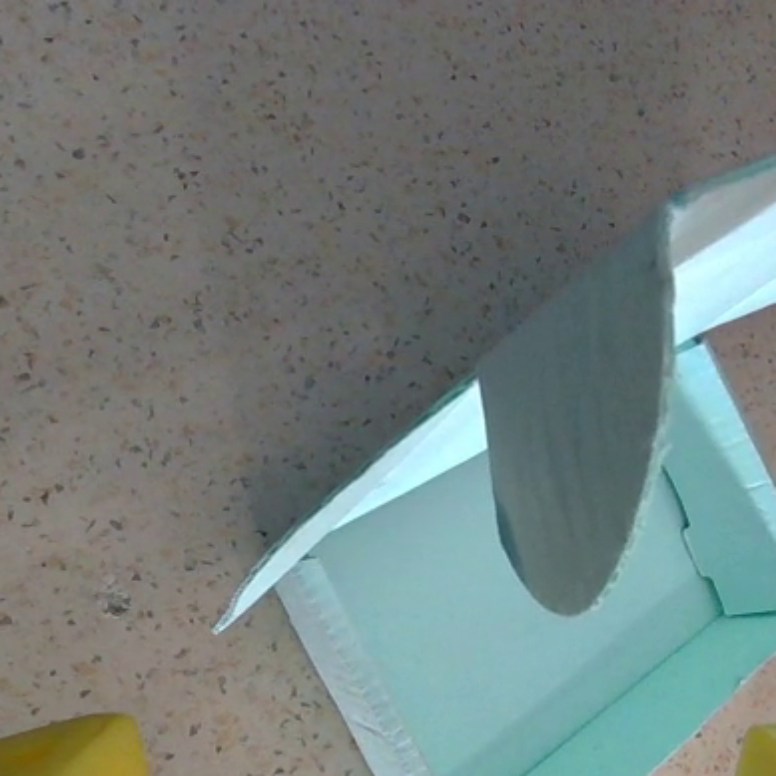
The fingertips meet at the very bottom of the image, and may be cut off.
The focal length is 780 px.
| left or right from the gripper to the paper box @ [531, 659] | right |
| end effector to the paper box @ [531, 659] axial | 13.2 cm |
